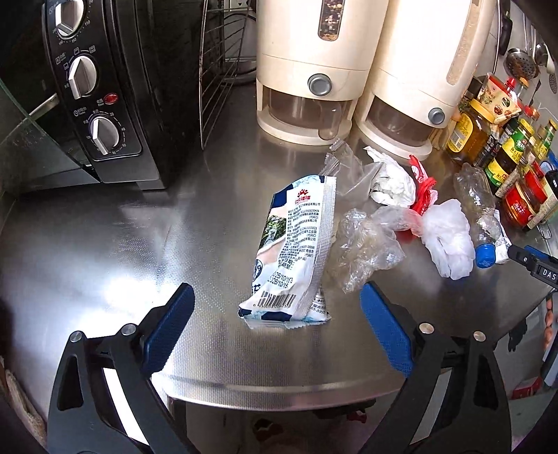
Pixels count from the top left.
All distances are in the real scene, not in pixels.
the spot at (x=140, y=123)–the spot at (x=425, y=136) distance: 39 cm
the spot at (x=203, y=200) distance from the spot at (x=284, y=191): 9 cm
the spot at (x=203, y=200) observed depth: 22 cm
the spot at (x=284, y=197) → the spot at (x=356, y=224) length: 6 cm
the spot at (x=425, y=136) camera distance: 27 cm
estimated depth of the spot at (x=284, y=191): 18 cm
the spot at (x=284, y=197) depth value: 18 cm
